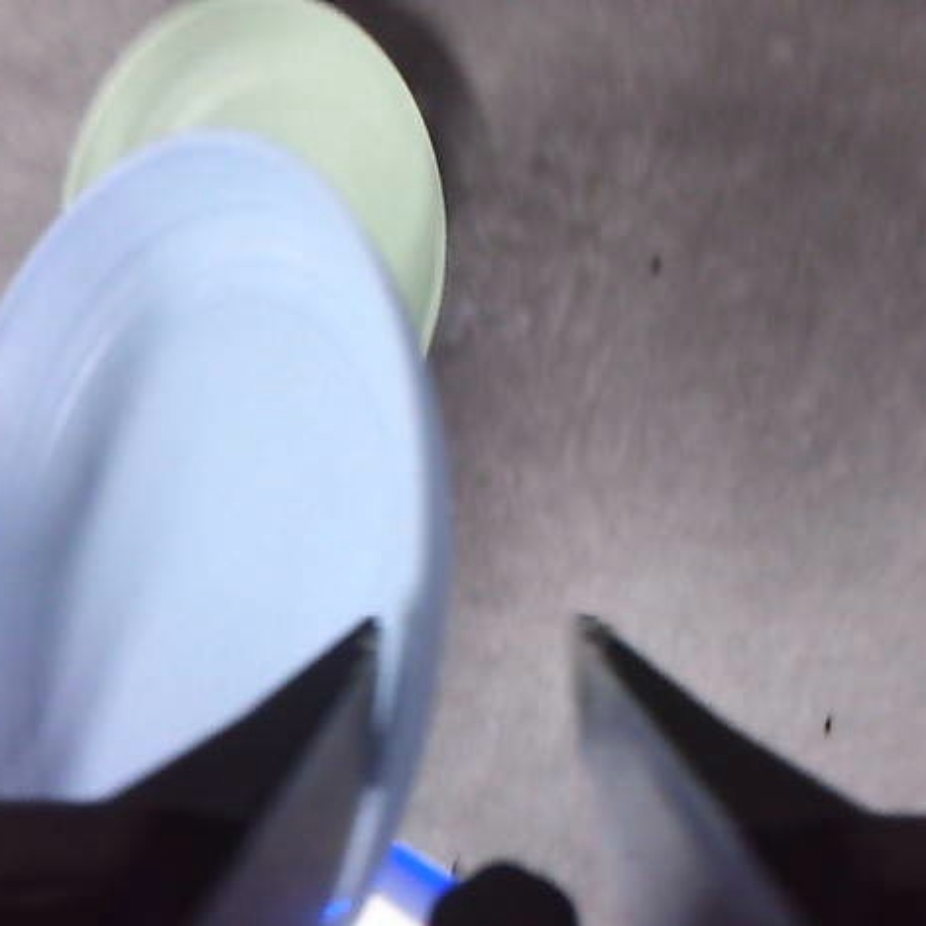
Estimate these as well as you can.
Input: Which side would I find the green plate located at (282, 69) on relative to my fingers, left or right?
Output: Left
Input: As seen by the hand camera, should the hand move up or down to line up on the green plate?
Output: Up
Input: How far must I push the gripper forward so the fingertips line up with the green plate?
Output: 28.9 cm
